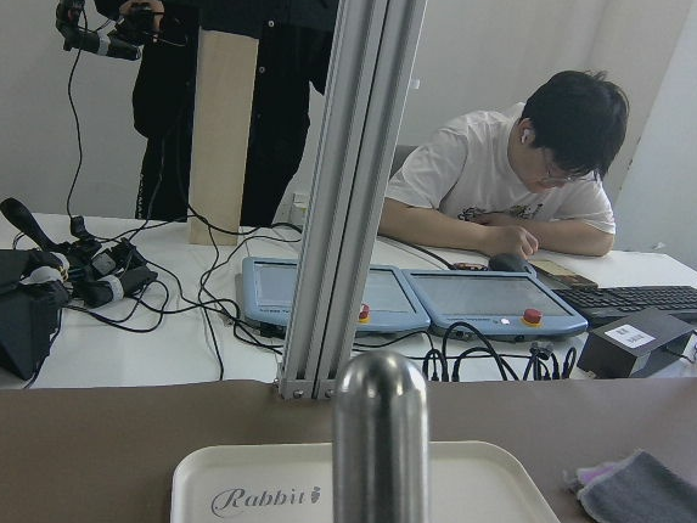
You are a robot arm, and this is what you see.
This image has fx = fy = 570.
Q1. please estimate depth for the spot at pixel (487,510)
(a) 47.5 cm (b) 22.7 cm (c) 99.3 cm
A1. (a)

Q2. Less than 85 cm between the lens and the spot at pixel (669,10)?
(a) Yes (b) No
A2. (b)

Q3. Distance from camera: which is greater, the spot at pixel (367,40) or the spot at pixel (167,316)?
(a) the spot at pixel (167,316) (b) the spot at pixel (367,40)
A3. (a)

Q4. Let me know the depth of the spot at pixel (467,484).
(a) 4.9 cm (b) 10.6 cm (c) 49.8 cm (d) 22.9 cm
A4. (c)

Q5. How far back from the lens is the spot at pixel (582,512)?
(a) 49.3 cm (b) 14.1 cm (c) 92.1 cm (d) 26.4 cm
A5. (a)

Q6. At what distance from the camera does the spot at pixel (309,229) appear?
(a) 176.7 cm (b) 48.8 cm (c) 115.1 cm (d) 75.0 cm
A6. (b)

